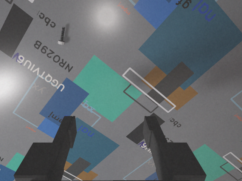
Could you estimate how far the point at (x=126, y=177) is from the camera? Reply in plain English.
The scene depth at the point at (x=126, y=177) is 271 millimetres.
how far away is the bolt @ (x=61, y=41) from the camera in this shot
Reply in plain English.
The camera is separated from the bolt @ (x=61, y=41) by 169 millimetres.
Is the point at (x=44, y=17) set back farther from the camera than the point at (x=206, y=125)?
nope
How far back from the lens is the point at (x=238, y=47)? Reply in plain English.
The point at (x=238, y=47) sits 183 millimetres from the camera.
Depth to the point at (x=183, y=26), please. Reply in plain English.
The range from the camera to the point at (x=183, y=26) is 172 millimetres.
